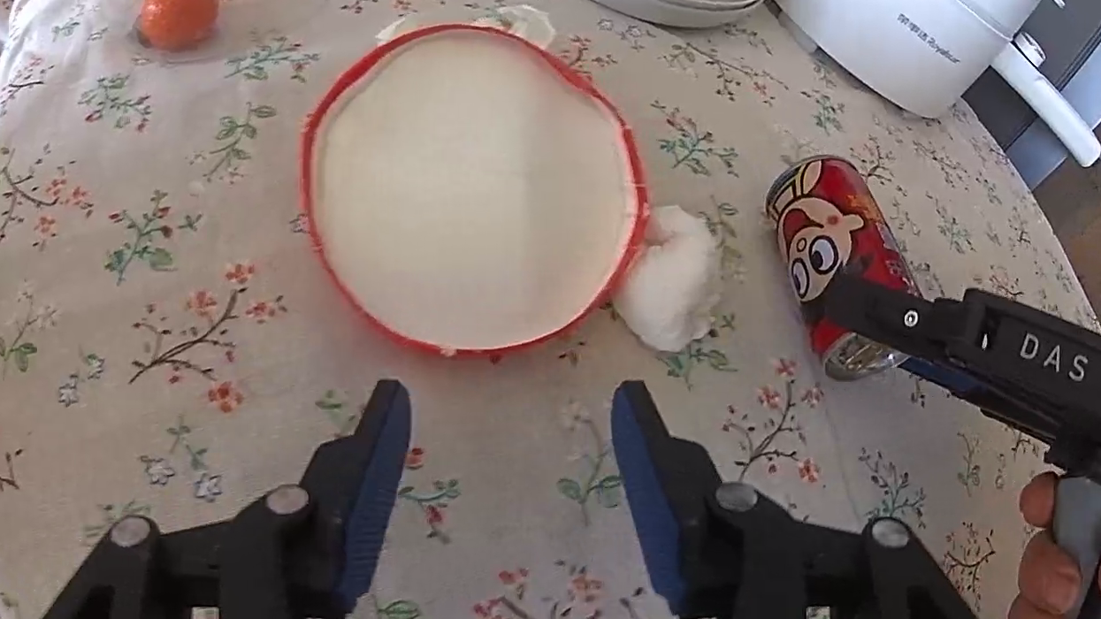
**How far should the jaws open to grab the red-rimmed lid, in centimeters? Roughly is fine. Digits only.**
11

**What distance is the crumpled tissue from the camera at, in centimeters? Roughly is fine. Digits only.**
18

